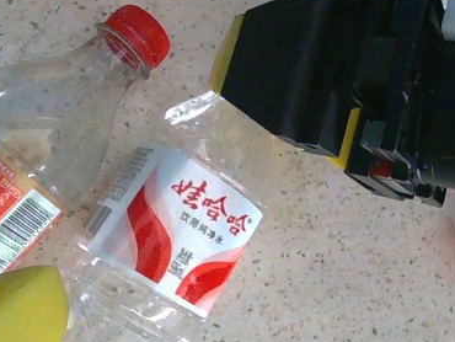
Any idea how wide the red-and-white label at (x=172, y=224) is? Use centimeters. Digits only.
5.8
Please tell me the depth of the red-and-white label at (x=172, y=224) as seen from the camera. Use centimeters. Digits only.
18.4
